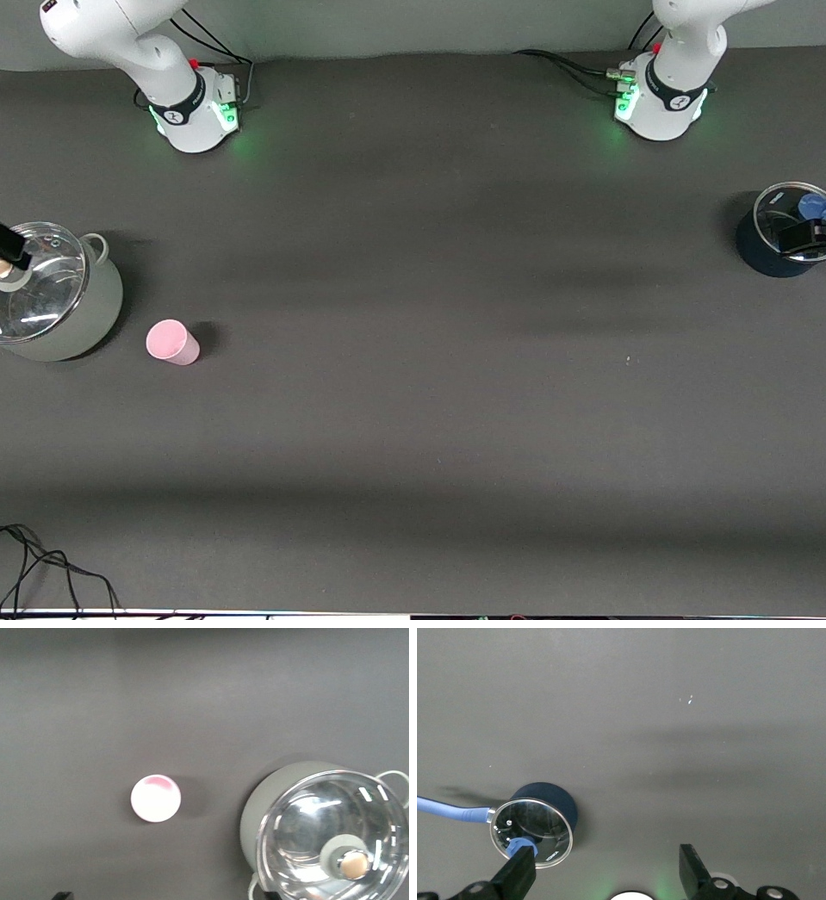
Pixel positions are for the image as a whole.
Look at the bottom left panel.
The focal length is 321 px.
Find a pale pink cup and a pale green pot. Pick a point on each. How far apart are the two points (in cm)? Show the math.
Pale pink cup: pixel (156, 799), depth ~ 50.3 cm
Pale green pot: pixel (262, 801), depth ~ 51.2 cm
Difference across the image ~ 16.8 cm
Depth difference = 51.2 - 50.3 = 0.9 cm
Total distance = sqrt(difference across the image**2 + depth difference**2) = sqrt(16.8**2 + 0.9**2) = 16.8 cm
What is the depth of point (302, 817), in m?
0.562
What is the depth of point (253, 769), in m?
0.592
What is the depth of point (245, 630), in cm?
55.1
